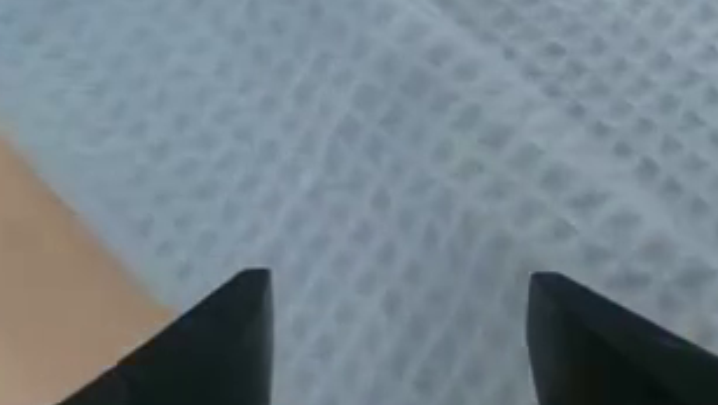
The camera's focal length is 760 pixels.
The distance between the camera and the point at (x=33, y=385) comes out to 18.2 cm.
Between the point at (x=162, y=50) and the point at (x=489, y=382), the nearer to the camera turns out to be the point at (x=489, y=382).
The distance separating the point at (x=258, y=392) and the point at (x=162, y=50) is roughly 13.3 cm.
Seen from the camera, the point at (x=258, y=392) lies at a depth of 9.0 cm.
The photo places the point at (x=249, y=134) at a depth of 19.1 cm.
Looking through the camera, the point at (x=277, y=97) is about 19.2 cm away.
